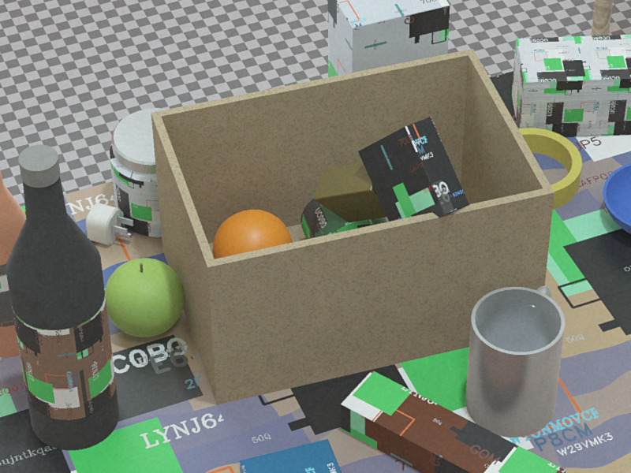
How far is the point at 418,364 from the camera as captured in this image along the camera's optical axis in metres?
1.75

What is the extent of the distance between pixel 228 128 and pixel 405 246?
0.716 ft

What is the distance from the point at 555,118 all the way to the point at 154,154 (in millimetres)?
410

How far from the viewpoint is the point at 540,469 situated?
161.7 cm

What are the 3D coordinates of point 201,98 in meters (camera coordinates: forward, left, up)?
(3.447, 0.199, 0.240)

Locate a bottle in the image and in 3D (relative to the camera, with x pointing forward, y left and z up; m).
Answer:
(60, 314), at (1.564, 0.202, -0.062)

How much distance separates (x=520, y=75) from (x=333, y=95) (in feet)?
0.80

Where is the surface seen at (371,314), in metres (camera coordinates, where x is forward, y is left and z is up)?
(1.694, -0.048, -0.067)

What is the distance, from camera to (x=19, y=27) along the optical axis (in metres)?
3.59

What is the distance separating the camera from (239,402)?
5.635 feet

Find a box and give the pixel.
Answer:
[413, 173]

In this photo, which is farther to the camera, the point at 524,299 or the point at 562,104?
the point at 562,104

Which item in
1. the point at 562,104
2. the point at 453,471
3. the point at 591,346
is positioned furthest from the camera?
the point at 562,104

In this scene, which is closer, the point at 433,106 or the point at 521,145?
the point at 521,145

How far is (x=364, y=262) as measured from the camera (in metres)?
1.65

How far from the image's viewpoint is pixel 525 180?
170.1cm

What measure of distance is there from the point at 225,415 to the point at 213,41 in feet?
6.32

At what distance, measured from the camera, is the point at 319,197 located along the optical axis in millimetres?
1734

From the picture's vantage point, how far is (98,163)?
332.9 centimetres
